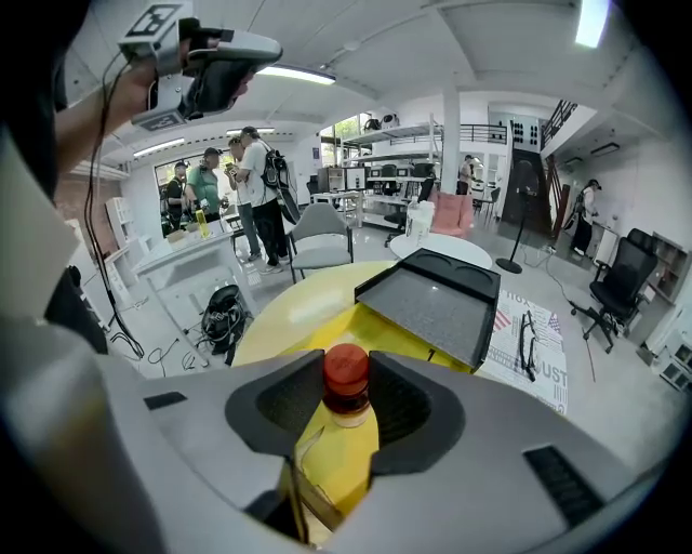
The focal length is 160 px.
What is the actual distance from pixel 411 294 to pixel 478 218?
164.37 inches

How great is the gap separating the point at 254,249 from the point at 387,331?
104.37 inches

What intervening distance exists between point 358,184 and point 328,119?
2.539 meters

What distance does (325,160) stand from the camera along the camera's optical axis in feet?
17.479

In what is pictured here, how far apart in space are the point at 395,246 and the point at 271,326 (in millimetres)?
660

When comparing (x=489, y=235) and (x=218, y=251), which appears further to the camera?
(x=489, y=235)

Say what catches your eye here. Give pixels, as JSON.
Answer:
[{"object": "bottle", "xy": [346, 384]}]

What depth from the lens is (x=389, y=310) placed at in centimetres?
24.8

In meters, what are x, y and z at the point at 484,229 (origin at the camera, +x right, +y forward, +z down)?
(2.383, 2.331, -0.740)

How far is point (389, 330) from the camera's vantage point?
0.837 feet

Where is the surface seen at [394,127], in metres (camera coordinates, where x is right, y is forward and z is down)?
(0.810, 2.274, -2.548)

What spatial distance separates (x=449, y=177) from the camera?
2.191m

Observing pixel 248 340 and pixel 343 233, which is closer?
pixel 248 340

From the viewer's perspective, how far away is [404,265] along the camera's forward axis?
34.3cm

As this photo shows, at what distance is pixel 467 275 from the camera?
11.48 inches

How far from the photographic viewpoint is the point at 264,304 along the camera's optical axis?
60.12 inches

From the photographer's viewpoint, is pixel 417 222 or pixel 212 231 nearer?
pixel 417 222

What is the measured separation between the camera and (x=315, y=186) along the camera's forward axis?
11.517ft
